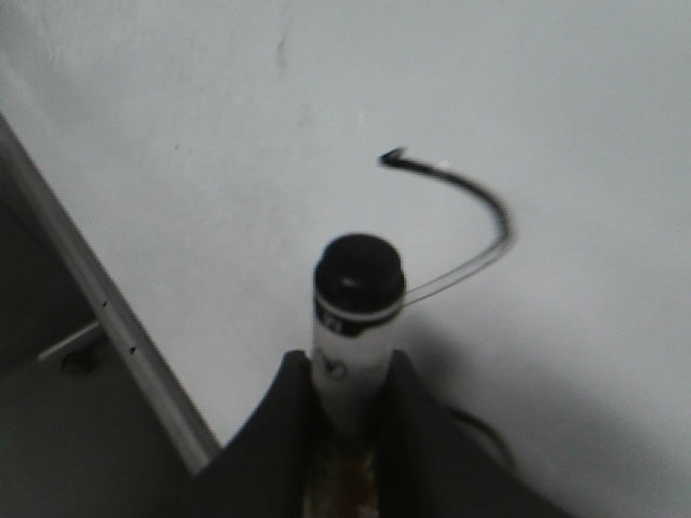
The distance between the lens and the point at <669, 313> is 12 cm.
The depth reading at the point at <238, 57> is 21 cm.
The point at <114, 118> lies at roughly 27 cm from the camera.
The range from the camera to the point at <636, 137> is 12 cm.
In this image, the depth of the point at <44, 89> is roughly 33 cm.
